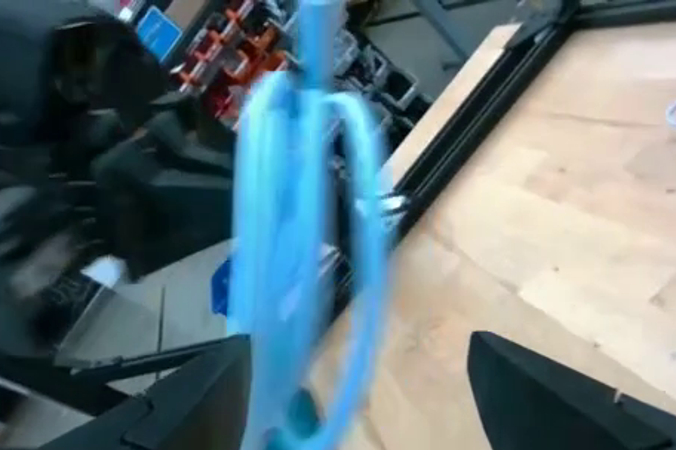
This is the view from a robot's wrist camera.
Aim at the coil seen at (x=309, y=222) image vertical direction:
up
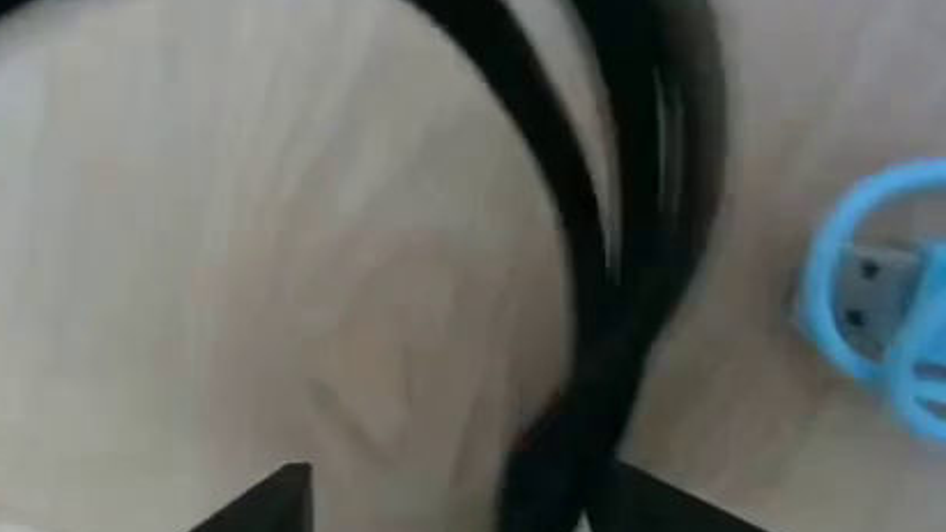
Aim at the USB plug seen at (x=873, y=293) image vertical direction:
up
